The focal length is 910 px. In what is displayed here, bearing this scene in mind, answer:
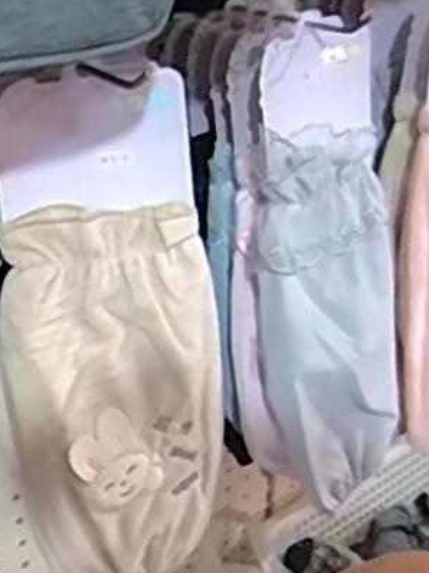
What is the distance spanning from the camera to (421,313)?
2.303 ft

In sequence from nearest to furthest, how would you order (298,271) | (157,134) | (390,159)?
(157,134)
(298,271)
(390,159)

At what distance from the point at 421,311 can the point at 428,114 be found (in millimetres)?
152

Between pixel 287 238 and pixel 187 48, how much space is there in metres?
0.136

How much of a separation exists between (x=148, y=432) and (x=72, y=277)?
0.117 m

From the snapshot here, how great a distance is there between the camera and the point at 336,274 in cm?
58.8

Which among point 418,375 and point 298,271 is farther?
point 418,375

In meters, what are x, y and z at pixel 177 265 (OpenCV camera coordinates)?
(-0.021, -0.012, 0.541)

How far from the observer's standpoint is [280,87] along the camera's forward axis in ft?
1.795

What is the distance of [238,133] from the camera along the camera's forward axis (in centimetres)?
57.1

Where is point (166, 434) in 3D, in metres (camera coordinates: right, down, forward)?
(-0.030, 0.093, 0.573)

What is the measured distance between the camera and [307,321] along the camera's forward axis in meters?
0.587

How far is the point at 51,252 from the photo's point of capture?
1.638 ft

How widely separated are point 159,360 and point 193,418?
0.051 metres

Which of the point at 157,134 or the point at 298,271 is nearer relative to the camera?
the point at 157,134

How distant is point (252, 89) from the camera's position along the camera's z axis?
0.559 m

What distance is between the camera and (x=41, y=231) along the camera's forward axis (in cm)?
49.2

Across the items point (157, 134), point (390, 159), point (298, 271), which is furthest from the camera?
point (390, 159)

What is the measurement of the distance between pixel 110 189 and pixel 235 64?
0.369 ft

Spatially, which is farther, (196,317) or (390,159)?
(390,159)

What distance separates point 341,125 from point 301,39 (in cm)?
6.3

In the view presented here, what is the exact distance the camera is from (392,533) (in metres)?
0.947

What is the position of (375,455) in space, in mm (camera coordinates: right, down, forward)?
(124, 130, 692)
